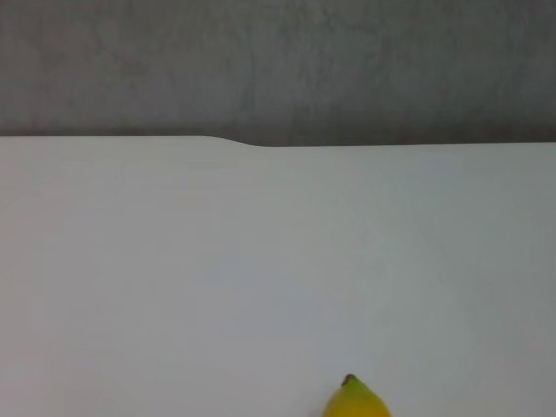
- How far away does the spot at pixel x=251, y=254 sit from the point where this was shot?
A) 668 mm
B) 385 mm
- B
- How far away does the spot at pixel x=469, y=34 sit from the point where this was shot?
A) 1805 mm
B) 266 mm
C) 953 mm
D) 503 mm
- D
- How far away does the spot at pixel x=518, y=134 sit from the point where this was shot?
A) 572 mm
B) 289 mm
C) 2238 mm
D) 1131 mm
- A
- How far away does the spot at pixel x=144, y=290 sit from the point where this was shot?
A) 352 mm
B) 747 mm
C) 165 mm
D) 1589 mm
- A
